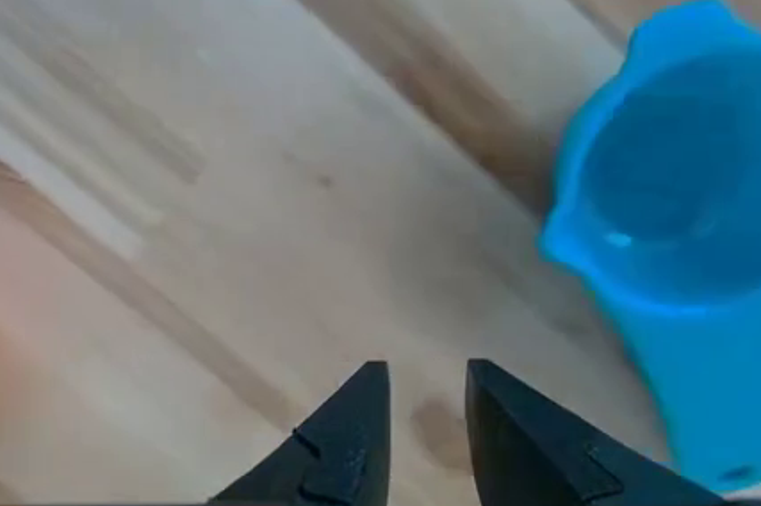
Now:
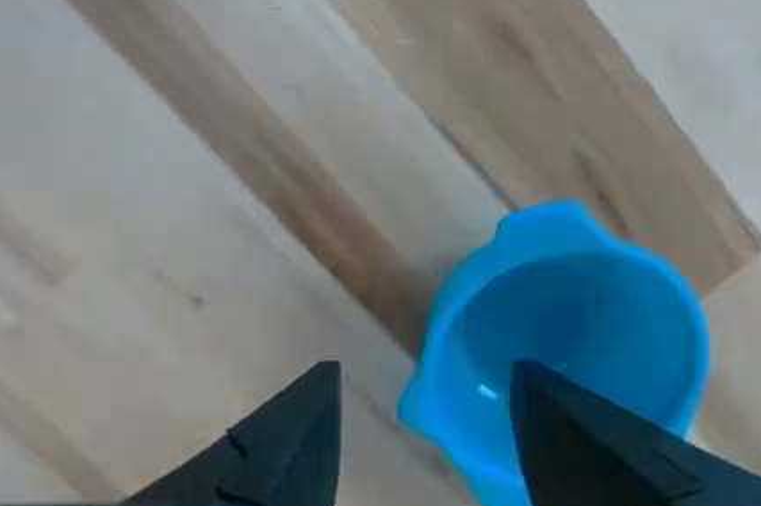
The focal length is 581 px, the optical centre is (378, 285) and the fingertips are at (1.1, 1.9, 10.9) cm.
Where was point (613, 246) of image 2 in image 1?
[758, 38]
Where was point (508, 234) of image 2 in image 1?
[644, 42]
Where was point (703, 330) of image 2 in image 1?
out of view
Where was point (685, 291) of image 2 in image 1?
out of view
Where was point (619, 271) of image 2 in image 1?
out of view
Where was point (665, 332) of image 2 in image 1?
out of view
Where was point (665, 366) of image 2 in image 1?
out of view
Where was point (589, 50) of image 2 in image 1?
out of view
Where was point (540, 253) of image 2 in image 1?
[681, 57]
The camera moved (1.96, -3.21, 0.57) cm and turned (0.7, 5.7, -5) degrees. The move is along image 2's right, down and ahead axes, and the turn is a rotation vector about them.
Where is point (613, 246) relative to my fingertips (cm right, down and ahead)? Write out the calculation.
In image 1: (758, 38)
Lens distortion: small
Corrected for the turn = (758, 38) rotated by (-0.7, -5.7, 5) degrees = (697, 90)
Disparity in y = 90 - 246 = -156 px
Pixels from centre = 90 - 285 = -195 px
Depth = (focal length * move down - pixels from centre * move ahead) / disparity = (581 * (-3.21) - (-195) * 0.57) / (-156) = (-1865.01 - (-111.15)) / (-156) = -1753.86 / (-156) = 11.2 cm
Right of the camera = (x - centre x) * depth / focal length = (613 - 378) * 11.2 / 581 = 4.5 cm
Down from the camera = (y - centre y) * depth / focal length = (246 - 285) * 11.2 / 581 = -0.8 cm
Offset = (right, down, depth) - fingertips = (4.5, -0.8, 11.2) - (1.1, 1.9, 10.9) = (3.4, -2.7, 0.3) cm
Would the fingertips close on that exact spot? no
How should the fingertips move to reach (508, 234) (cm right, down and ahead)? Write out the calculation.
In image 1: (644, 42)
Lens distortion: small
Corrected for the turn = (644, 42) rotated by (-0.7, -5.7, 5) degrees = (595, 80)
Disparity in y = 80 - 234 = -154 px
Pixels from centre = 80 - 285 = -205 px
Depth = (focal length * move down - pixels from centre * move ahead) / disparity = (581 * (-3.21) - (-205) * 0.57) / (-154) = (-1865.01 - (-116.85)) / (-154) = -1748.16 / (-154) = 11.4 cm
Right of the camera = (x - centre x) * depth / focal length = (508 - 378) * 11.4 / 581 = 2.6 cm
Down from the camera = (y - centre y) * depth / focal length = (234 - 285) * 11.4 / 581 = -1.0 cm
Offset = (right, down, depth) - fingertips = (2.6, -1.0, 11.4) - (1.1, 1.9, 10.9) = (1.5, -2.9, 0.5) cm
Would the fingertips close on that exact spot? no
